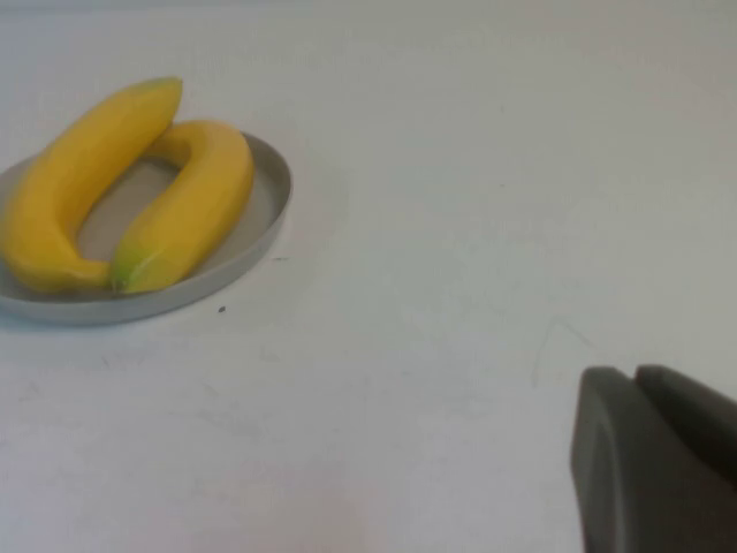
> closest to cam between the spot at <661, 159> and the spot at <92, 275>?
spot at <92, 275>
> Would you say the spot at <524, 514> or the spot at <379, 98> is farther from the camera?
spot at <379, 98>
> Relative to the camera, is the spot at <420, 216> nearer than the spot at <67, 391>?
no
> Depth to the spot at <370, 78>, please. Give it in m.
0.542
